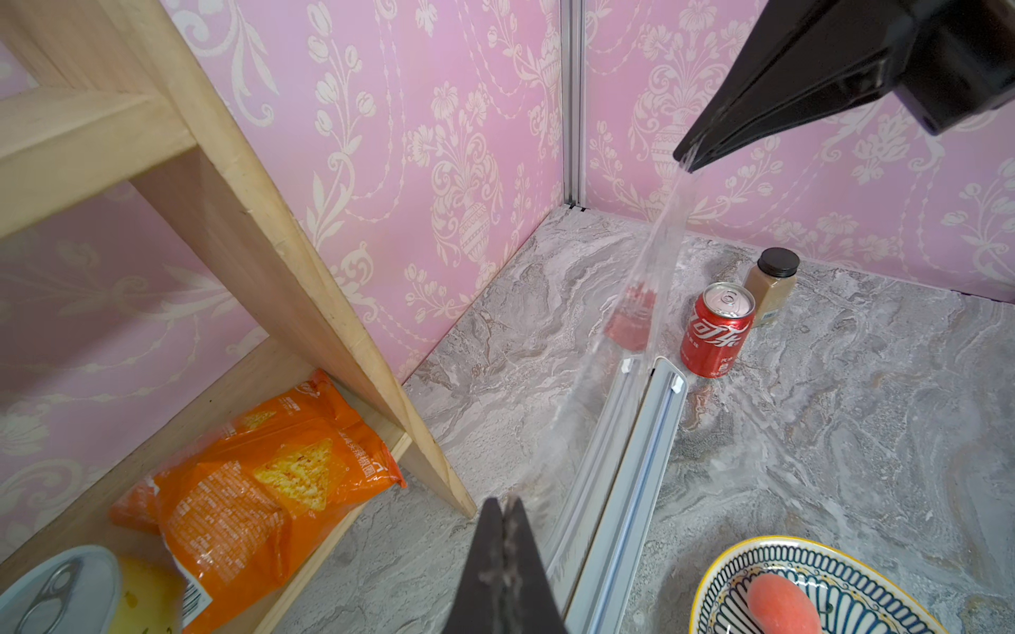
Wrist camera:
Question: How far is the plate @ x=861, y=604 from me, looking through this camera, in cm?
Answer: 31.1 centimetres or so.

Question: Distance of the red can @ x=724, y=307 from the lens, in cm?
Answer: I'd say 41.4 centimetres.

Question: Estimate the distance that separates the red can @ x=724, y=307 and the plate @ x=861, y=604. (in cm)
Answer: Just about 27.2 centimetres.

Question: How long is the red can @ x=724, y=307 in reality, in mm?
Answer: That's around 119 millimetres.

